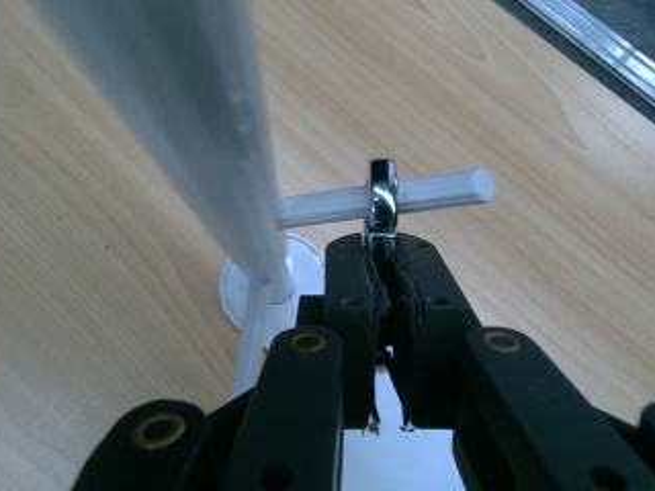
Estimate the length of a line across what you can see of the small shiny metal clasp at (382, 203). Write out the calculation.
Real size ≈ 1.9 cm
Edges: (379, 237), (387, 160)
Size in the image = √((387 − 379)² + (237 − 160)²) = 77 px
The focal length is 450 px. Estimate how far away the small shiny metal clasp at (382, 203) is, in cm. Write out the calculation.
Distance from the camera = focal length × real size / size in the image = 450 × 1.9 / 77 = 11.1 cm
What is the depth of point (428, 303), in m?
0.08
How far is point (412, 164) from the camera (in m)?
0.27
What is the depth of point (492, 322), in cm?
24.9
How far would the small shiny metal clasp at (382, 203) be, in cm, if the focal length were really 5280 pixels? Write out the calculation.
Distance from the camera = focal length × real size / size in the image = 5280 × 1.9 / 77 = 130.3 cm
